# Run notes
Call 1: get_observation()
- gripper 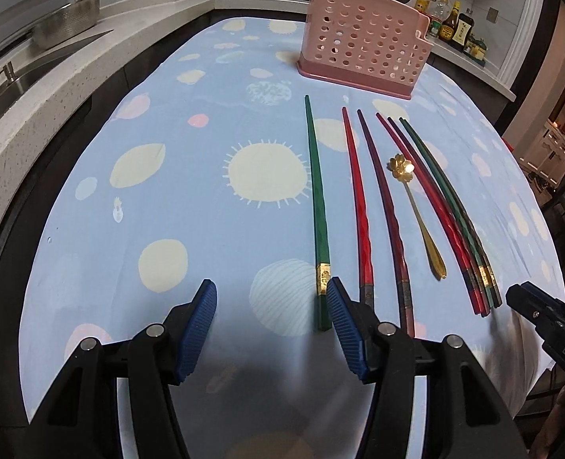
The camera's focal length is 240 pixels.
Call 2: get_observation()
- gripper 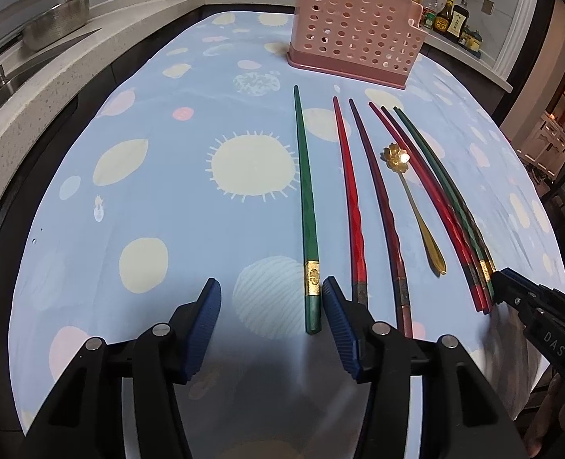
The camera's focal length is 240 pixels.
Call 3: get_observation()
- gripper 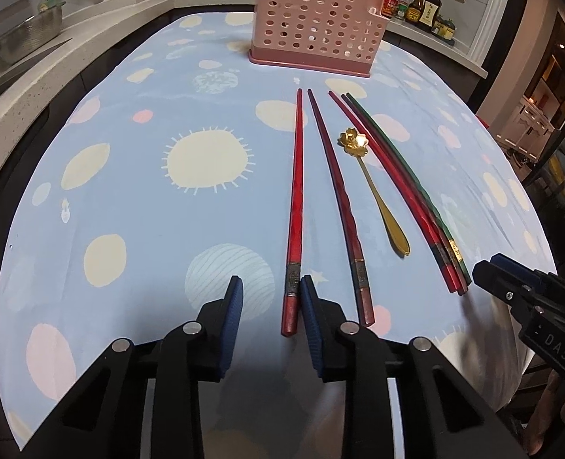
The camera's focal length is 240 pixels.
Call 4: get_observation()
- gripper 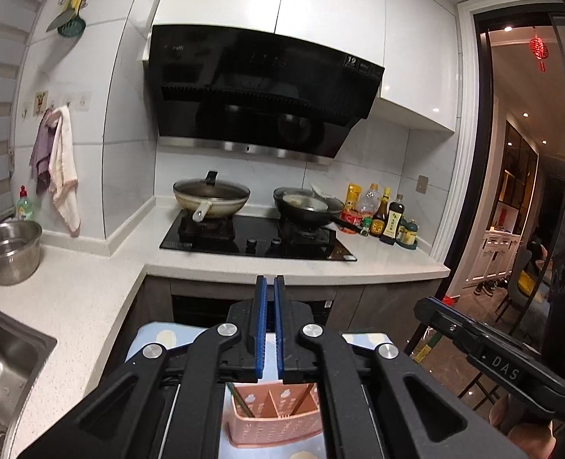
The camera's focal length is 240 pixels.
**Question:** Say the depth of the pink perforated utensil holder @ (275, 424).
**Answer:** 0.257 m

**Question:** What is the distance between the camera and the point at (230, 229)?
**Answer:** 0.997 m

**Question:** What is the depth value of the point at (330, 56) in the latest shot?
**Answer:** 0.703 m

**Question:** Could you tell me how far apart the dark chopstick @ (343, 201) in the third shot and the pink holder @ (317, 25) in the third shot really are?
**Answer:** 0.241 m

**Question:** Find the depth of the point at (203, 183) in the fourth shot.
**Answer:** 0.917 m

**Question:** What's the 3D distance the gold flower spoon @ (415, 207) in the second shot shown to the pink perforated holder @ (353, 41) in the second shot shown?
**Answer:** 0.225 m

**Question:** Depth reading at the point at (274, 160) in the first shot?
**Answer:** 0.186 m

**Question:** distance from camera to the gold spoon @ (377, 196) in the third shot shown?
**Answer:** 0.173 m

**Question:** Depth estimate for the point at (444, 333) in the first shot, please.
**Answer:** 0.131 m

